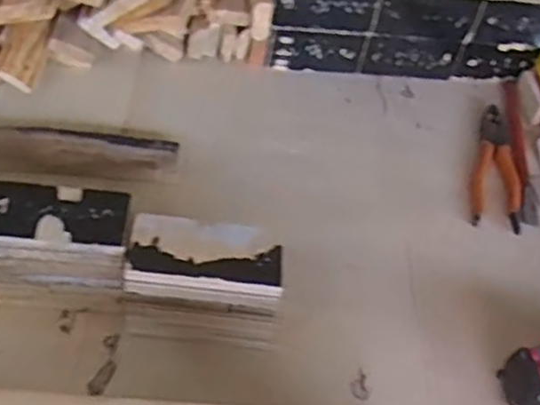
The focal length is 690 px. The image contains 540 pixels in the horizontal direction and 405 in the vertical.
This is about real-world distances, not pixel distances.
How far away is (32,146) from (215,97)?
226mm

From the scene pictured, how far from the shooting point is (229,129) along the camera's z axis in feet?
2.48

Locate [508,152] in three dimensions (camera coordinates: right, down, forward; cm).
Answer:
(26.3, -5.5, 76.8)

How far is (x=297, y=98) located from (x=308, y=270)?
0.866ft

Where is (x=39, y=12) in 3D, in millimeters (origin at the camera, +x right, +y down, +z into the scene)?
(-246, -203, 723)

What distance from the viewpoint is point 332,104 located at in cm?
81.8

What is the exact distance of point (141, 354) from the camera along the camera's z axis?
21.70 inches

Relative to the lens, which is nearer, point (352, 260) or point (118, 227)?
point (118, 227)

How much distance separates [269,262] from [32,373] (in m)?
0.21

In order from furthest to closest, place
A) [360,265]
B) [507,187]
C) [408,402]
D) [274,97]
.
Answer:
[274,97]
[507,187]
[360,265]
[408,402]

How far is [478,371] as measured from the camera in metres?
0.58

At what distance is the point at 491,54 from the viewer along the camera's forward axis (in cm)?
84.1

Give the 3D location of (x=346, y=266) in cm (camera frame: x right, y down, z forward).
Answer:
(7.1, 6.0, 64.3)

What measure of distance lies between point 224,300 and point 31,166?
0.25 metres

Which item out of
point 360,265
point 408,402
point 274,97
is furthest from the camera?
point 274,97

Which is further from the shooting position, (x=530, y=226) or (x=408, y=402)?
(x=530, y=226)

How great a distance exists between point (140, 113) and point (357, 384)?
0.38 meters

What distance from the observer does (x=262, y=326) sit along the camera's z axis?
545 millimetres

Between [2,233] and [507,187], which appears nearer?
[2,233]

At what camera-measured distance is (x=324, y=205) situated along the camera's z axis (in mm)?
694

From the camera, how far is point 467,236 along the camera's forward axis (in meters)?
0.69

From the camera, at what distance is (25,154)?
25.53 inches

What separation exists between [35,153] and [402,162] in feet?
1.25
